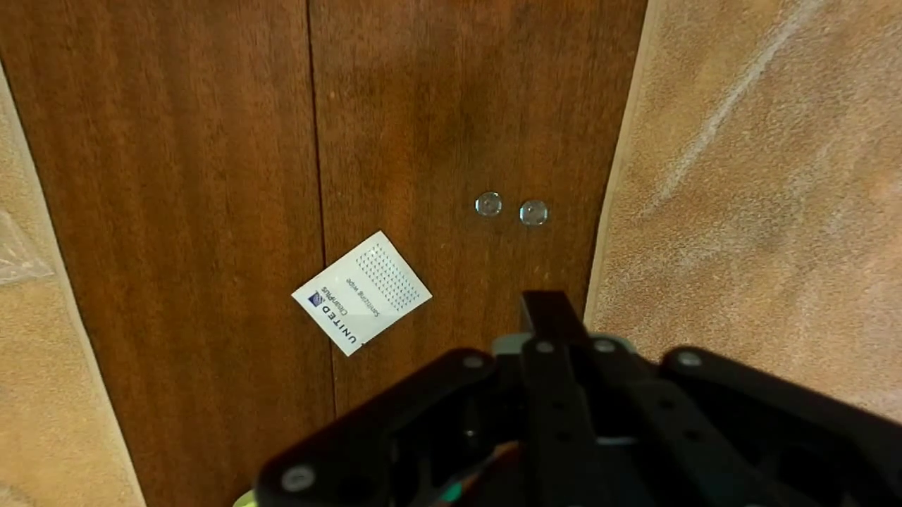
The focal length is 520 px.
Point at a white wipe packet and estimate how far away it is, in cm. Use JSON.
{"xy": [368, 289], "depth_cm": 37.5}
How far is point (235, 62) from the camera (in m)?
0.32
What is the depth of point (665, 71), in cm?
35.2
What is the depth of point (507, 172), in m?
0.36
